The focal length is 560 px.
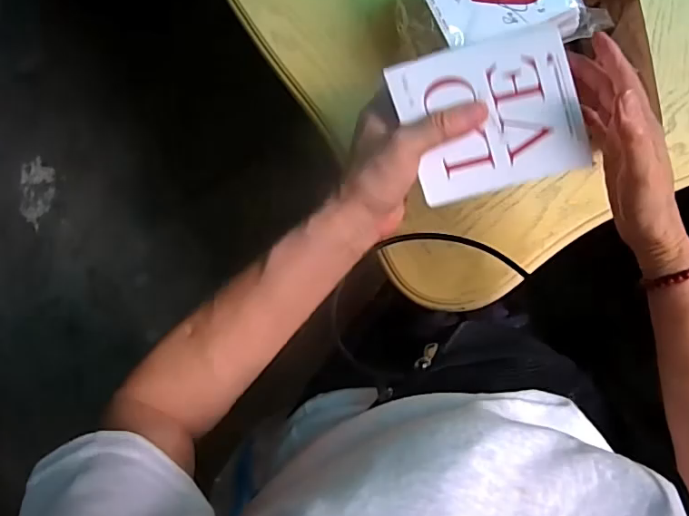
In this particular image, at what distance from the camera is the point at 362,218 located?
0.350 meters

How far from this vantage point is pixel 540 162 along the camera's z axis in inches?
13.13

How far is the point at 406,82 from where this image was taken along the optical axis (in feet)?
1.094

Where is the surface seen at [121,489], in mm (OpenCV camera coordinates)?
(-106, 108, 233)

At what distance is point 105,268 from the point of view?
5.136 feet

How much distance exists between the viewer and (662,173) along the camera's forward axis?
0.981ft

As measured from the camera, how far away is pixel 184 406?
0.345 m

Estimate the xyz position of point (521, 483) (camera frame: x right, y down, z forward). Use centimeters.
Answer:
(8.3, 10.6, 23.8)

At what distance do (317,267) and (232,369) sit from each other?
3.46 inches

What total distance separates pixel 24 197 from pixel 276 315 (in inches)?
63.79

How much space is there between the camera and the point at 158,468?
26.1cm

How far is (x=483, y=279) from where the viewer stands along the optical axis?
521mm

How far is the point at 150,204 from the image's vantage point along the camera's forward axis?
1.494 meters

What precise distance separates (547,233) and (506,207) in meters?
0.046

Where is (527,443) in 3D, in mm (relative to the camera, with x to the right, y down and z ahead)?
(91, 92, 257)
